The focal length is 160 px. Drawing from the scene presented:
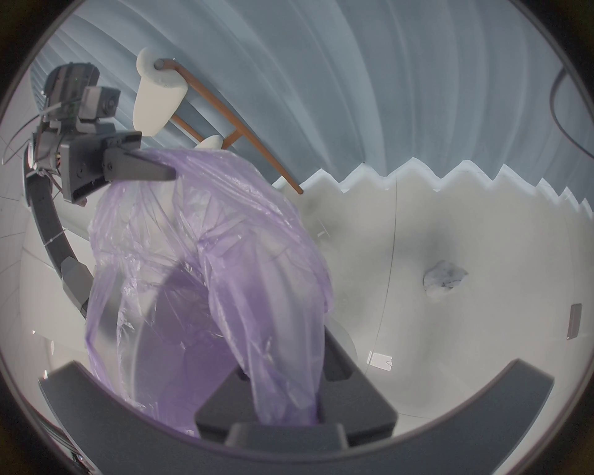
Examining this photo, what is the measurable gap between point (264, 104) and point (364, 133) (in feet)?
1.126

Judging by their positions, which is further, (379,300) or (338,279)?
(338,279)

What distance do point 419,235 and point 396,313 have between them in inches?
9.16

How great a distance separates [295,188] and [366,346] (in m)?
0.640

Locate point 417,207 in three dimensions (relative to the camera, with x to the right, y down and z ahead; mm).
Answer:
(386, -97, 427)

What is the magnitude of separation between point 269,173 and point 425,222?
0.719 m

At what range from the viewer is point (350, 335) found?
39.1 centimetres

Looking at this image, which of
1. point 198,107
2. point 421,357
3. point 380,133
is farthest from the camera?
point 198,107

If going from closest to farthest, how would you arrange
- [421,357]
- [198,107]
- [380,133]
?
[421,357], [380,133], [198,107]

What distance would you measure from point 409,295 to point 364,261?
0.165 m

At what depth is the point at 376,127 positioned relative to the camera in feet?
1.177

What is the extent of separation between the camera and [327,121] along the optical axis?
0.404m

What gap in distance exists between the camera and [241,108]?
1.331ft

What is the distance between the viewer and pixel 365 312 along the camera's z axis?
1.308 feet

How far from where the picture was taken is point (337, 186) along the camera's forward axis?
63.7 cm

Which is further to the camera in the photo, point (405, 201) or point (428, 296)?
point (405, 201)

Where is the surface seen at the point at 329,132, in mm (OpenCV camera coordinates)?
(104, -325, 433)

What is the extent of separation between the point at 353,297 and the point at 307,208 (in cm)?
40.1

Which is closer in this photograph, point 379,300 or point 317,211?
point 379,300

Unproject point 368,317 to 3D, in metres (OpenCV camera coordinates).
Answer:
(0.199, 0.218, 0.389)

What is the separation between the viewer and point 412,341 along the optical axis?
301 millimetres

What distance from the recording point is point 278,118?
0.478m

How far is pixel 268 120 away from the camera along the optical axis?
47.1 centimetres
